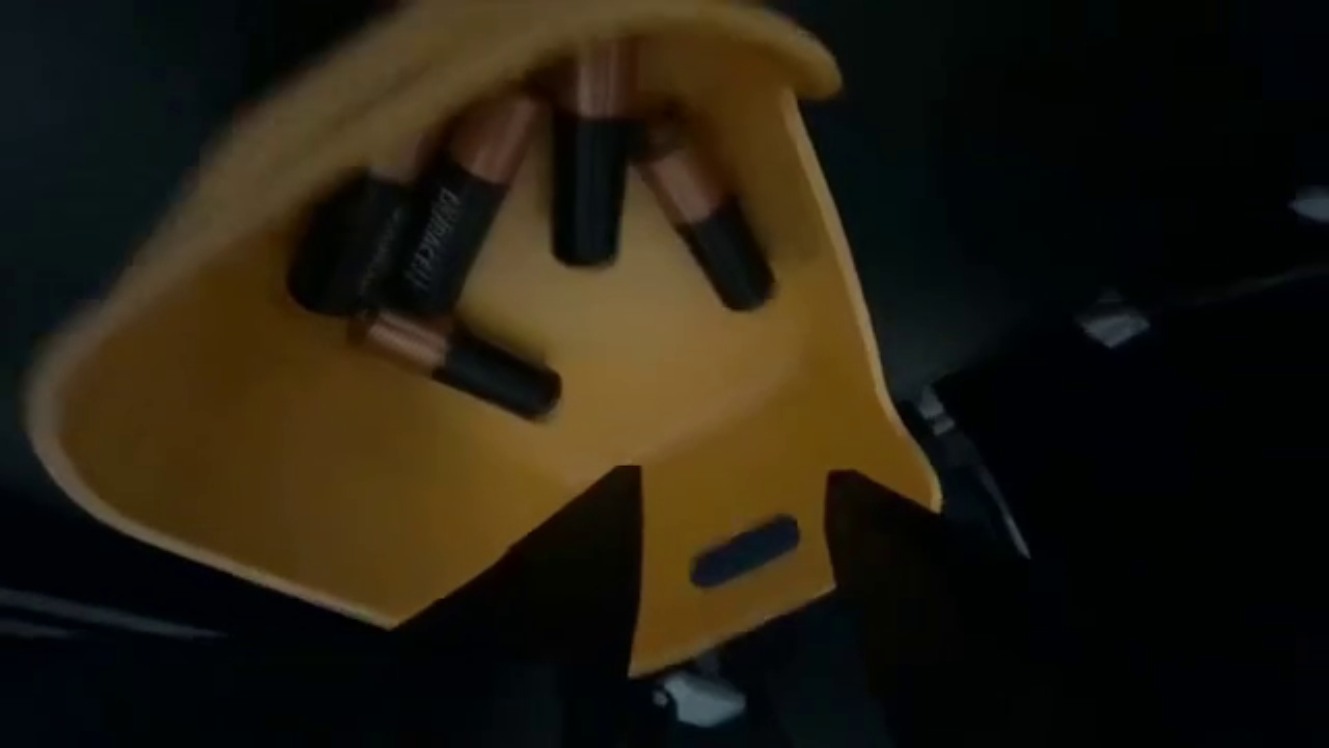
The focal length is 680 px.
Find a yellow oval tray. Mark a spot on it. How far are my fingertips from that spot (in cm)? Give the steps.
Where the fingertips would meet: at (731, 497), depth ≈ 11.0 cm
Yellow oval tray: at (293, 464), depth ≈ 12.1 cm
Forward = object depth − fingertip depth = 12.1 − 11.0 = 1.1 cm
Right of the fingertips ≈ -7.8 cm
Down from the fingertips ≈ -0.4 cm
Straight-line distance = √(forward² + right² + down²) = √(1.1² + (-7.8)² + (-0.4)²) = 7.9 cm
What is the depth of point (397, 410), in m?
0.147
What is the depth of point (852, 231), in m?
0.175
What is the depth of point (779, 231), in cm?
14.0
